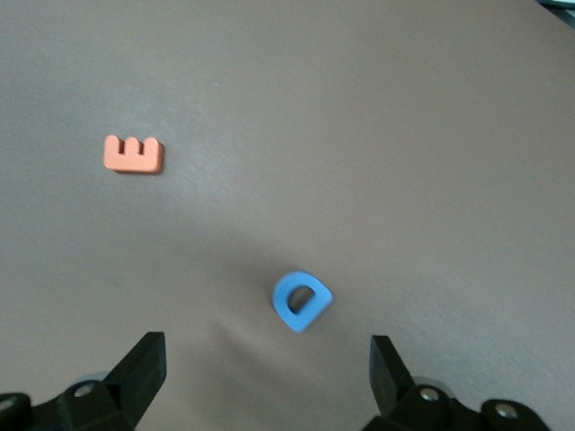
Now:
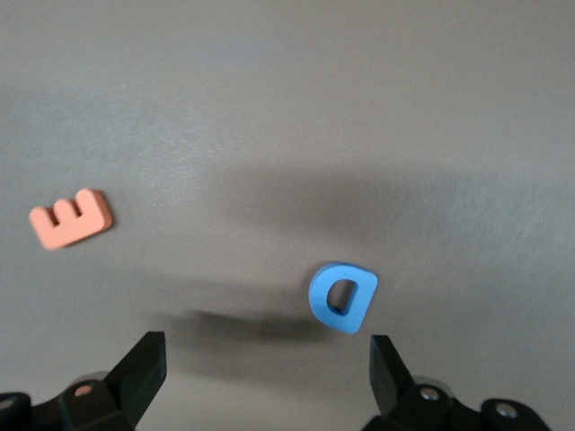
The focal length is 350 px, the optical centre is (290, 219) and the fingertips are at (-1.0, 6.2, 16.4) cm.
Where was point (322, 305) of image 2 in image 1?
[282, 301]
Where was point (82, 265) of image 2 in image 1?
[121, 191]
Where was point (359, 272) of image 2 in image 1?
[322, 285]
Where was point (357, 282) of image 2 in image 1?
[316, 293]
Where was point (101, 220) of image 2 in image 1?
[153, 164]
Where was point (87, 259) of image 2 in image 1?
[129, 189]
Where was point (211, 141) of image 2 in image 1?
[256, 146]
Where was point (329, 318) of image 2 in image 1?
[284, 313]
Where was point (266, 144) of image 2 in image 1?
[293, 164]
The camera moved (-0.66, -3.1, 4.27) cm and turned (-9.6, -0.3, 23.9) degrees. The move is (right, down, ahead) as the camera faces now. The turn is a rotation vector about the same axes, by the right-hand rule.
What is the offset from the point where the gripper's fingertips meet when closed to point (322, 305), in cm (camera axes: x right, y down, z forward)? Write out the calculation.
In image 1: (282, 301)
Lens distortion: small
Corrected for the turn = (282, 301) rotated by (9.6, 0.3, -23.9) degrees = (305, 239)
Parallax in y = 239 - 305 = -66 px
Pixels from centre = 239 - 219 = 20 px
Depth = (focal length × move down - pixels from centre × move ahead) / parallax = (350 × (-3.1) - 20 × 4.27) / (-66) = (-1085 - 85.4) / (-66) = -1170.4 / (-66) = 17.7 cm
Right of the camera = (x - centre x) × depth / focal length = (322 - 290) × 17.7 / 350 = 1.6 cm
Down from the camera = (y - centre y) × depth / focal length = (305 - 219) × 17.7 / 350 = 4.3 cm
Offset = (right, down, depth) - fingertips = (1.6, 4.3, 17.7) - (-1.0, 6.2, 16.4) = (2.6, -1.9, 1.3) cm
Is that point where the fingertips would close? maybe
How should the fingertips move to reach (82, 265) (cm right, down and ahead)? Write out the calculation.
In image 1: (121, 191)
Lens distortion: small
Corrected for the turn = (121, 191) rotated by (9.6, 0.3, -23.9) degrees = (113, 205)
Parallax in y = 205 - 265 = -60 px
Pixels from centre = 205 - 219 = -14 px
Depth = (focal length × move down - pixels from centre × move ahead) / parallax = (350 × (-3.1) - (-14) × 4.27) / (-60) = (-1085 - (-59.78)) / (-60) = -1025.22 / (-60) = 17.1 cm
Right of the camera = (x - centre x) × depth / focal length = (82 - 290) × 17.1 / 350 = -10.2 cm
Down from the camera = (y - centre y) × depth / focal length = (265 - 219) × 17.1 / 350 = 2.2 cm
Offset = (right, down, depth) - fingertips = (-10.2, 2.2, 17.1) - (-1.0, 6.2, 16.4) = (-9.2, -4.0, 0.7) cm
Is that point where the fingertips would close? no
